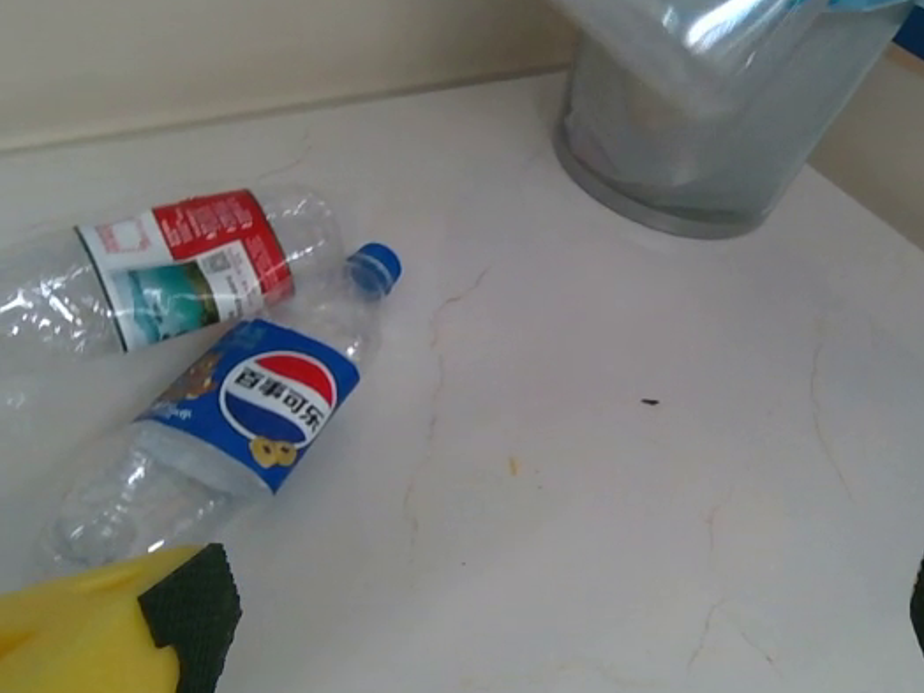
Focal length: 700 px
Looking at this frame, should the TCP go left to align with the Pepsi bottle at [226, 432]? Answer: Yes.
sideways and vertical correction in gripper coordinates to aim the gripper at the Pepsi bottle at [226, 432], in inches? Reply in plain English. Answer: The gripper should go 5.8 inches left and 4.0 inches down.
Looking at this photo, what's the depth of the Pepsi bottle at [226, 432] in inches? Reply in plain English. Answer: It's 11.9 inches away.
